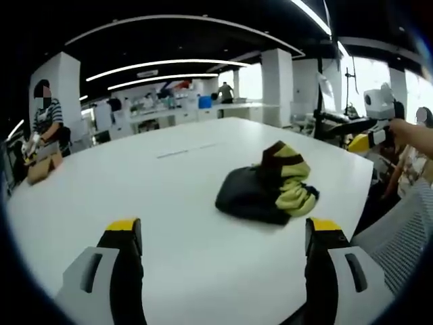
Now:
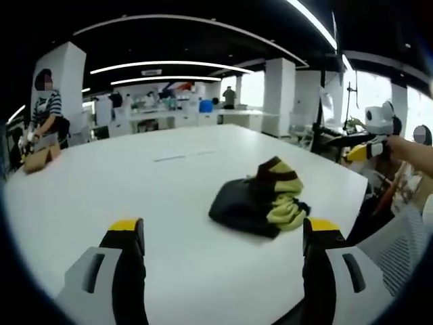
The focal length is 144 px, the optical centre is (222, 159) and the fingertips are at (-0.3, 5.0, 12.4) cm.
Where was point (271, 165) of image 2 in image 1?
[276, 150]
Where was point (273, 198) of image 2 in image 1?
[280, 183]
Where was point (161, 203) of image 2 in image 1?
[165, 198]
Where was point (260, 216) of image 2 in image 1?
[269, 202]
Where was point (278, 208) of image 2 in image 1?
[286, 193]
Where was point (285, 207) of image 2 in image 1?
[294, 192]
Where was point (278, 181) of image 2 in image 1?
[284, 166]
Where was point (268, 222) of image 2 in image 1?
[277, 208]
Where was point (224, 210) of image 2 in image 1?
[231, 199]
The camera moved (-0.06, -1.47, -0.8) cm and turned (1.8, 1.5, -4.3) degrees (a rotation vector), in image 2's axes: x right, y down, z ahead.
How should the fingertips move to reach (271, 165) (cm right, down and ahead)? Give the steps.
In image 1: (276, 150)
Lens distortion: small
Without the rotation = (276, 150) rotated by (-1.8, -1.5, 4.3) degrees = (272, 158)
Disparity in y = 158 − 165 = -7 px, too small to triangulate
Depth ≈ 29.0 cm
Right of the camera ≈ 10.3 cm
Down from the camera ≈ 1.3 cm
From the fingertips = (right, down, depth) − fingertips = (10.3, 1.3, 29.0) − (-0.3, 5.0, 12.4) = (10.6, -3.7, 16.6) cm
Would the fingertips close on that exact spot? no
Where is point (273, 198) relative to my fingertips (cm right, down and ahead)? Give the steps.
In image 1: (280, 183)
Lens distortion: small
Without the rotation = (280, 183) rotated by (-1.8, -1.5, 4.3) degrees = (274, 192)
Disparity in y = 192 − 198 = -6 px, too small to triangulate
Depth ≈ 27.3 cm
Right of the camera ≈ 10.4 cm
Down from the camera ≈ 7.9 cm
From the fingertips = (right, down, depth) − fingertips = (10.4, 7.9, 27.3) − (-0.3, 5.0, 12.4) = (10.7, 2.9, 14.9) cm
Would the fingertips close on that exact spot? no
